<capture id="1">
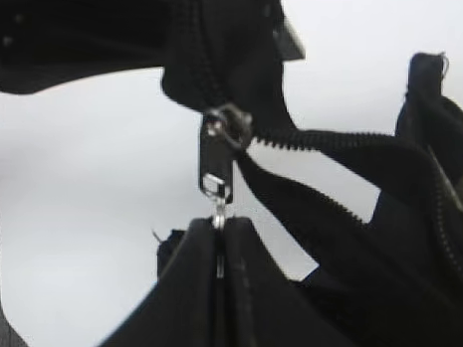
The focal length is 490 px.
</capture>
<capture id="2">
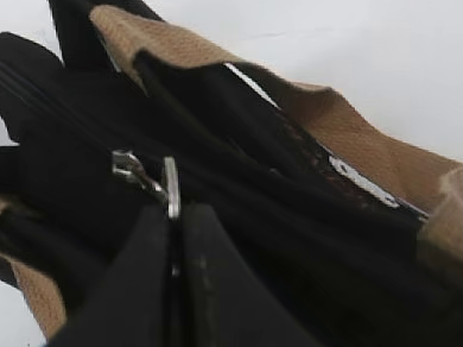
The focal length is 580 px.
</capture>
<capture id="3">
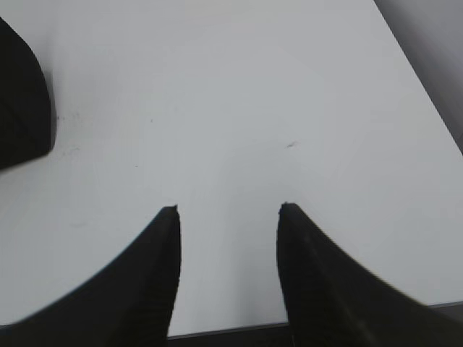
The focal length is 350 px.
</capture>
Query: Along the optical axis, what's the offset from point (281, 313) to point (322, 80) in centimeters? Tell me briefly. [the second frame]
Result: Roughly 26.8 cm.
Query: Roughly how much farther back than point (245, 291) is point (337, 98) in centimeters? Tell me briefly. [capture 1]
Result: Point (337, 98) is farther by 26.8 cm.
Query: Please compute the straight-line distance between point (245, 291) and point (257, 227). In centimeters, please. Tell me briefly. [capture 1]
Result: My estimate is 23.8 cm.
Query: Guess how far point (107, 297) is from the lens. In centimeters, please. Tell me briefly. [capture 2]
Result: About 8.4 cm.
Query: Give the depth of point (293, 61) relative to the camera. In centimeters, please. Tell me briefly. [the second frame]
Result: Close to 36.1 cm.
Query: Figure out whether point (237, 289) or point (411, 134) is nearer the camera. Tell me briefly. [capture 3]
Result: The closer one is point (237, 289).
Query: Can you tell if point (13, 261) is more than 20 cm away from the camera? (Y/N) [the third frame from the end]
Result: Y
